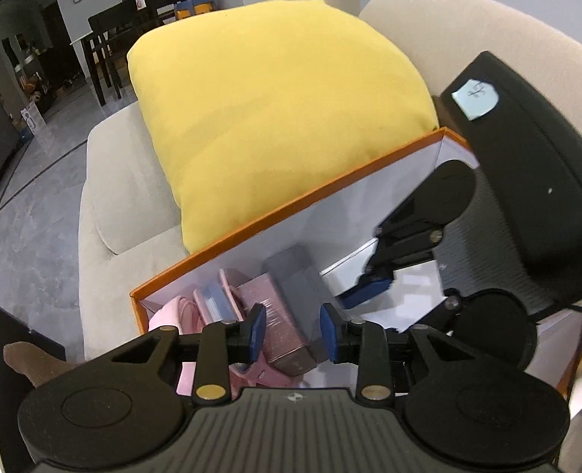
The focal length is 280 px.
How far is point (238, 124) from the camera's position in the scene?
0.272 m

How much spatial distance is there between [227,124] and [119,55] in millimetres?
2313

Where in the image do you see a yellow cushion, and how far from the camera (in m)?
[277, 116], 0.275 m

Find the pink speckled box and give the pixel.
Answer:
(281, 327)

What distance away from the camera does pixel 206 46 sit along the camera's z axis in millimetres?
284

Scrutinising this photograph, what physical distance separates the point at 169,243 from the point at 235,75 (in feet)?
0.710

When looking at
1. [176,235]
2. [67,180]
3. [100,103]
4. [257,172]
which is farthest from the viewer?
[100,103]

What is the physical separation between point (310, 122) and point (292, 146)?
3.6 cm

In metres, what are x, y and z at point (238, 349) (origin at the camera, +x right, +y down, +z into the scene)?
(-0.019, 0.041, 0.094)

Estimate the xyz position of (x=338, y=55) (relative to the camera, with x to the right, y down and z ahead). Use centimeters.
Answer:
(5.9, -22.9, 29.7)

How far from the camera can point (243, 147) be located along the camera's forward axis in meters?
0.269

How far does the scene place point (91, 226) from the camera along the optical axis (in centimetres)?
38.5

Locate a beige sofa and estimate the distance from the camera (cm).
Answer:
[116, 202], 36.8 cm

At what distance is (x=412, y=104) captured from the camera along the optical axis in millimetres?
317

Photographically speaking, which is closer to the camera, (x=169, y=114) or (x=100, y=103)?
(x=169, y=114)

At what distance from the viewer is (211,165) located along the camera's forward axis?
26.8cm

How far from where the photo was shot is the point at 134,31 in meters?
1.445

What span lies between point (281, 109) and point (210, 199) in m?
0.121

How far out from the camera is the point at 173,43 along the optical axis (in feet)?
0.941

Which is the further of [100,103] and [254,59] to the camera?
[100,103]
